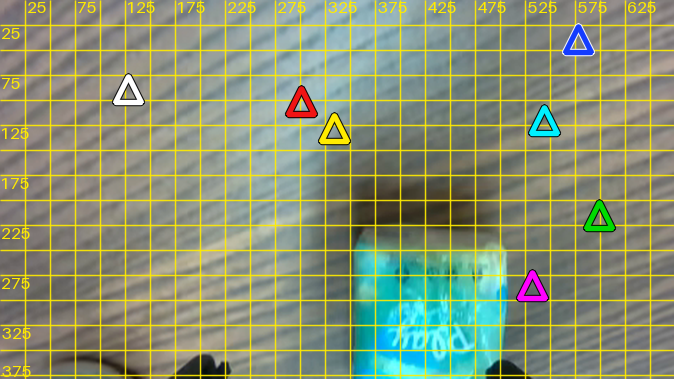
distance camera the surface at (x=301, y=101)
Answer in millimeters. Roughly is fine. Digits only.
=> 174
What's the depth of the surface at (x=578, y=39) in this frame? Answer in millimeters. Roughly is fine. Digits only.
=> 160
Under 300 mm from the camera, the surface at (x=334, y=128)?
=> Yes
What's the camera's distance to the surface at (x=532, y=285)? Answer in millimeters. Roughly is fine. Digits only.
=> 174
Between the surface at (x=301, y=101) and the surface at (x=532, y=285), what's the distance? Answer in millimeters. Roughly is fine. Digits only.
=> 113
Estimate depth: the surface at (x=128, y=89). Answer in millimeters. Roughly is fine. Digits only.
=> 180
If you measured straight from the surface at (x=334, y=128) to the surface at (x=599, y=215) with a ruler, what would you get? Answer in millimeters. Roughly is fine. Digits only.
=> 104
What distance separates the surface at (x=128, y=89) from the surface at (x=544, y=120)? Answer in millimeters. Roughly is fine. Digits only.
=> 154
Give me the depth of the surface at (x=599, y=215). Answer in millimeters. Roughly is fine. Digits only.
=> 167
